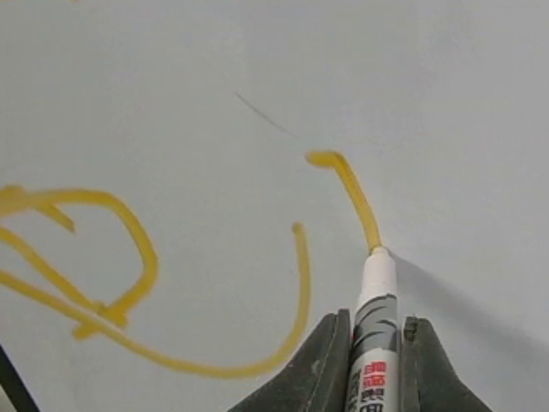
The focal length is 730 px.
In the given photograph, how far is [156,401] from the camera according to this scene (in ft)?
0.699

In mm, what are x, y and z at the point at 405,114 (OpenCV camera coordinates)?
(31, -21, 169)

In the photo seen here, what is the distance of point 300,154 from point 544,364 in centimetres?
9.5

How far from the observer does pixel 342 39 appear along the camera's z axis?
0.163 m

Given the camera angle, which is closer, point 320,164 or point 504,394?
point 320,164

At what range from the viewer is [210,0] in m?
0.161

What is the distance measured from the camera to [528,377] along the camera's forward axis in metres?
0.203

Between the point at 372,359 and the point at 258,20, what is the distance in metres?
0.079

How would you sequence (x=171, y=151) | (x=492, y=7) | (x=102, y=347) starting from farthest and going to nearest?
(x=102, y=347)
(x=171, y=151)
(x=492, y=7)

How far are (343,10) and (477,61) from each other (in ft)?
0.106

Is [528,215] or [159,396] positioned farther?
[159,396]

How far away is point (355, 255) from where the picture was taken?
188mm

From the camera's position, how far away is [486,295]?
0.191m

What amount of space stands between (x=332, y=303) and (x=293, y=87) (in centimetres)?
6.0

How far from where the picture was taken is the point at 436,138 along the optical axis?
0.172m

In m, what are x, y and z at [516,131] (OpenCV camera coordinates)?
(0.058, -0.018, 0.170)

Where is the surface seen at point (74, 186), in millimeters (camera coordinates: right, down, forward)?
(-46, -4, 184)

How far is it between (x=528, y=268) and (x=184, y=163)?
0.092 meters

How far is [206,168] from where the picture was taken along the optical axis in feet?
0.588

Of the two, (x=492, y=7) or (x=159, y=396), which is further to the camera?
(x=159, y=396)

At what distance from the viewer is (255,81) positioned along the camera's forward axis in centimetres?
16.8

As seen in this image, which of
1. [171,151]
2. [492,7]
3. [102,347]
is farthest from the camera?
[102,347]

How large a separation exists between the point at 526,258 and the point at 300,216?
6.1 centimetres
